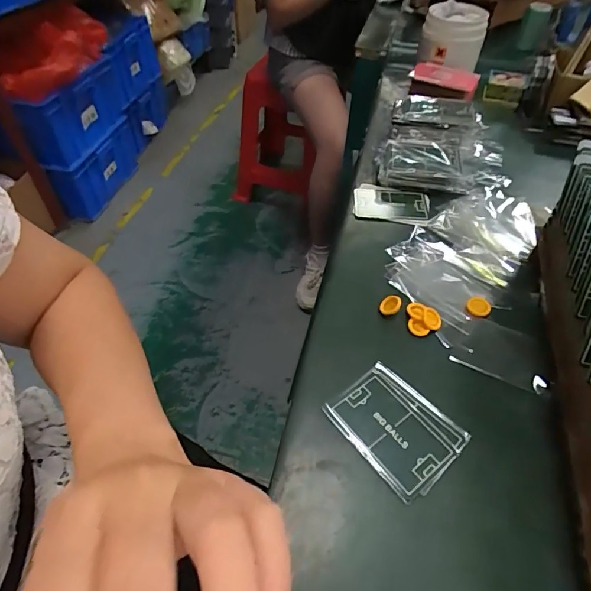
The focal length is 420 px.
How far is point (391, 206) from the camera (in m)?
0.496
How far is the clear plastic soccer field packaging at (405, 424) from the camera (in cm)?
31.7
